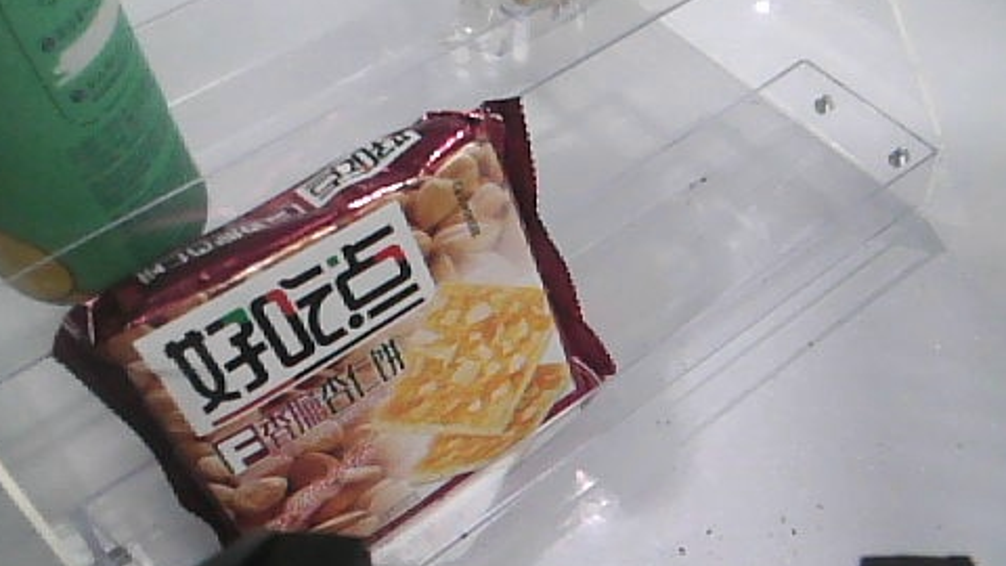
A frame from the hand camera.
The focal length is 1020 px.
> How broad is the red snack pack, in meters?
0.136 m
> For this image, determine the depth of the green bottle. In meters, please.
0.261 m
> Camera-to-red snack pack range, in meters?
0.305 m
